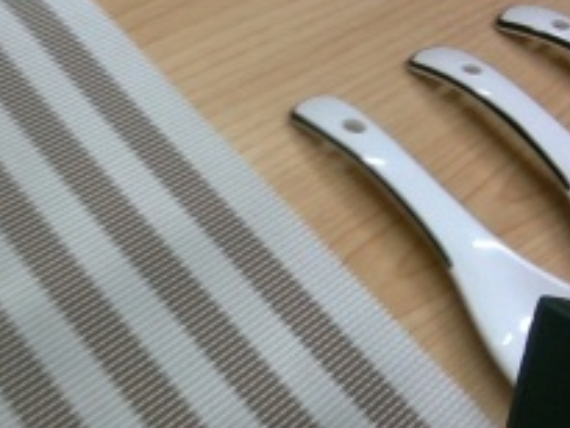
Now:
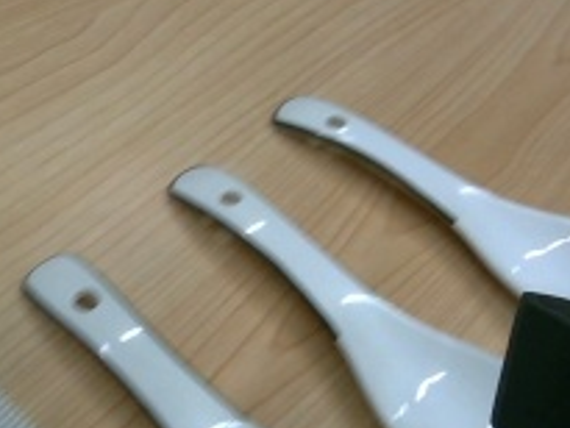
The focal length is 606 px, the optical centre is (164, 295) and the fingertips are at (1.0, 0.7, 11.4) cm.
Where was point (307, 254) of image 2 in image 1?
[543, 120]
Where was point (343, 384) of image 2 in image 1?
[568, 233]
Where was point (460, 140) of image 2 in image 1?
out of view
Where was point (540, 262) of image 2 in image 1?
out of view
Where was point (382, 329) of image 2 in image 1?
out of view
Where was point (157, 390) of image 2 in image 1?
[420, 201]
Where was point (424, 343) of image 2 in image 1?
out of view
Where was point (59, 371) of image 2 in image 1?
[320, 184]
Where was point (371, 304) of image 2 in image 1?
out of view
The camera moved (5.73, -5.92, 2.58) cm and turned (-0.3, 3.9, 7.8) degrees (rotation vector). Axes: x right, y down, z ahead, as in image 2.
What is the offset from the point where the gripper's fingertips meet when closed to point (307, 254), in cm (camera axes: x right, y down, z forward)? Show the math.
Same point in image 1: (543, 120)
Lens distortion: small
Corrected for the turn = (543, 120) rotated by (0.3, -3.9, -7.8) degrees = (463, 78)
Disparity in y = 78 - 254 = -176 px
Pixels from centre = 78 - 295 = -217 px
Depth = (focal length * move down - pixels from centre * move ahead) / disparity = (606 * (-5.92) - (-217) * 2.58) / (-176) = (-3587.52 - (-559.86)) / (-176) = -3027.66 / (-176) = 17.2 cm
Right of the camera = (x - centre x) * depth / focal length = (307 - 164) * 17.2 / 606 = 4.1 cm
Down from the camera = (y - centre y) * depth / focal length = (254 - 295) * 17.2 / 606 = -1.2 cm
Offset = (right, down, depth) - fingertips = (4.1, -1.2, 17.2) - (1.0, 0.7, 11.4) = (3.1, -1.9, 5.8) cm
Would the fingertips close on that exact spot? no
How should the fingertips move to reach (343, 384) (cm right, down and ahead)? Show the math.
Same point in image 1: (568, 233)
Lens distortion: small
Corrected for the turn = (568, 233) rotated by (0.3, -3.9, -7.8) degrees = (500, 183)
Disparity in y = 183 - 384 = -201 px
Pixels from centre = 183 - 295 = -112 px
Depth = (focal length * move down - pixels from centre * move ahead) / disparity = (606 * (-5.92) - (-112) * 2.58) / (-201) = (-3587.52 - (-288.96)) / (-201) = -3298.56 / (-201) = 16.4 cm
Right of the camera = (x - centre x) * depth / focal length = (343 - 164) * 16.4 / 606 = 4.8 cm
Down from the camera = (y - centre y) * depth / focal length = (384 - 295) * 16.4 / 606 = 2.4 cm
Offset = (right, down, depth) - fingertips = (4.8, 2.4, 16.4) - (1.0, 0.7, 11.4) = (3.8, 1.7, 5.0) cm
Would the fingertips close on that exact spot? no
